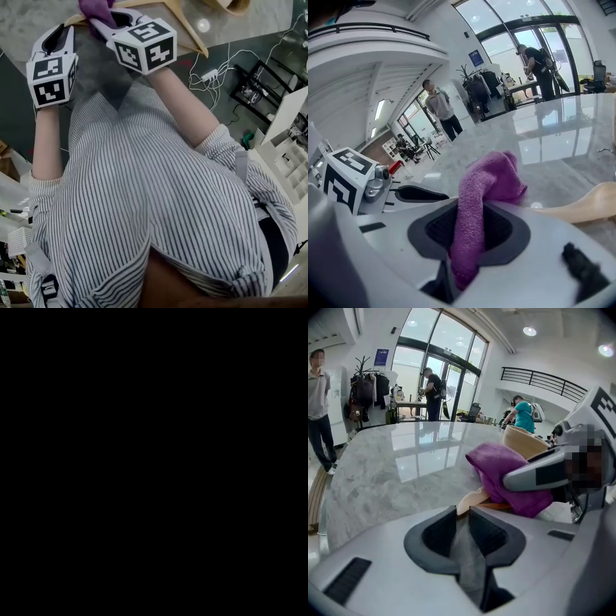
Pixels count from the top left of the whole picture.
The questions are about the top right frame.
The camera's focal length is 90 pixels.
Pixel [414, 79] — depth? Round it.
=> 269cm
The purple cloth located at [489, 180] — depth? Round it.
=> 9cm
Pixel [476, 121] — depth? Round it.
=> 276cm
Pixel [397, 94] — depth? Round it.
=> 291cm
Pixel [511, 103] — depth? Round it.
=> 213cm
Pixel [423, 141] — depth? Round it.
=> 496cm
